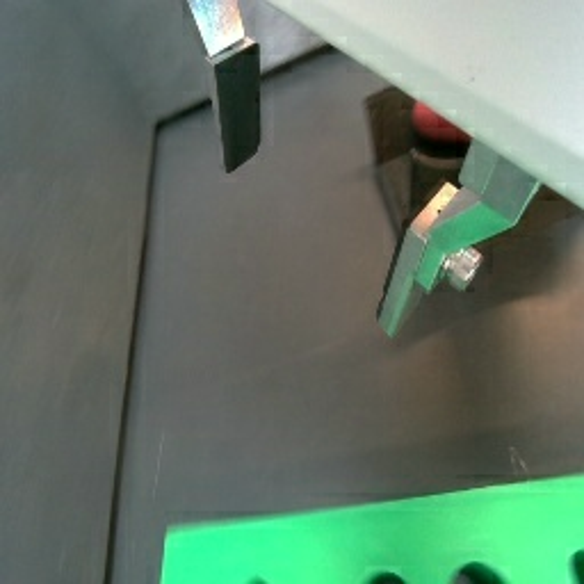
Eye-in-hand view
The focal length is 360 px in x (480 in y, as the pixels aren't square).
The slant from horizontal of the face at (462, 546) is 1 degree.
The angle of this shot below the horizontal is 53 degrees.
